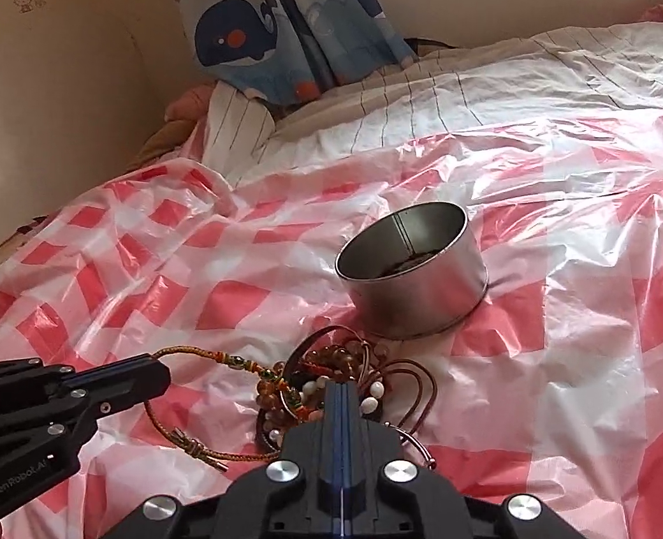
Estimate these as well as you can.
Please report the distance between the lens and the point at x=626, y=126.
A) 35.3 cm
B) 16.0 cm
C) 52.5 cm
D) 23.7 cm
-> A)
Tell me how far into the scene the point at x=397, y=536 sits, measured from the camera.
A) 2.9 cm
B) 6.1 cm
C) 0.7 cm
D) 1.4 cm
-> B)
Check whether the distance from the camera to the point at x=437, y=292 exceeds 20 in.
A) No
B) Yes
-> A)
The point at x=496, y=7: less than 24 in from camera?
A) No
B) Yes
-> A)
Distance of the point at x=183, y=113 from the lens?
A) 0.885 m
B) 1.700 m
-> A)
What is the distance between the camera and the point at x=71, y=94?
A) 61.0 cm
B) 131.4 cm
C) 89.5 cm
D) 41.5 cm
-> C)
